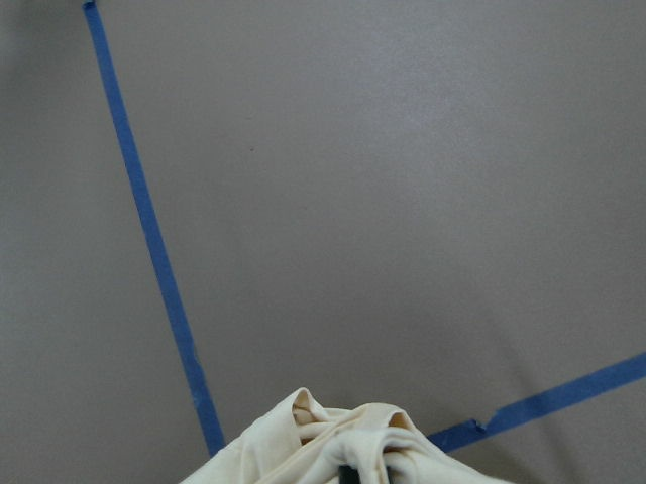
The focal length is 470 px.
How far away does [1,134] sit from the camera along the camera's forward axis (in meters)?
0.319

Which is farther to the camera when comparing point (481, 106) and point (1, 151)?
point (1, 151)

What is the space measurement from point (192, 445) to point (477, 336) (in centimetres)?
15.7

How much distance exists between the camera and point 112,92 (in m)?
0.311

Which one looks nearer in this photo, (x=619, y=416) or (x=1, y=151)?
(x=619, y=416)

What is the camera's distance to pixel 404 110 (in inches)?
10.63

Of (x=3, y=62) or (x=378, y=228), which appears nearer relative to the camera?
(x=378, y=228)

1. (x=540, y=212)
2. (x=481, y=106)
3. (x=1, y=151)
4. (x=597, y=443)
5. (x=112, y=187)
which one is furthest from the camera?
(x=1, y=151)

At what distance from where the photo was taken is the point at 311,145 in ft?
0.904

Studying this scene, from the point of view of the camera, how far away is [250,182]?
27.7 centimetres

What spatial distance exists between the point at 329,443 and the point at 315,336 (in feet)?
0.214

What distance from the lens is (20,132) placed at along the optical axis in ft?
1.039

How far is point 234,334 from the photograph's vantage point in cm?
25.5

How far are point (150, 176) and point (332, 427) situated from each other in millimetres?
184

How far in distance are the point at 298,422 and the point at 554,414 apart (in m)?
0.120

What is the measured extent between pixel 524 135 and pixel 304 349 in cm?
16.5

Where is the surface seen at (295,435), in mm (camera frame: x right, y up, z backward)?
(-14, -92, -220)

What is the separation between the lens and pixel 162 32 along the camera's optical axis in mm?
316

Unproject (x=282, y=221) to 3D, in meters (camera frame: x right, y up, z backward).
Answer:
(-0.024, 0.011, -0.267)

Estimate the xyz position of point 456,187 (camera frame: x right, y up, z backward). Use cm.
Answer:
(7.2, 2.9, -25.2)

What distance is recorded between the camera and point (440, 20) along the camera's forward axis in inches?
11.02

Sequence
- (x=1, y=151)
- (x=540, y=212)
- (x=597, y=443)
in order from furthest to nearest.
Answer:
(x=1, y=151) > (x=540, y=212) > (x=597, y=443)

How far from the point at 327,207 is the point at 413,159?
5.5 centimetres
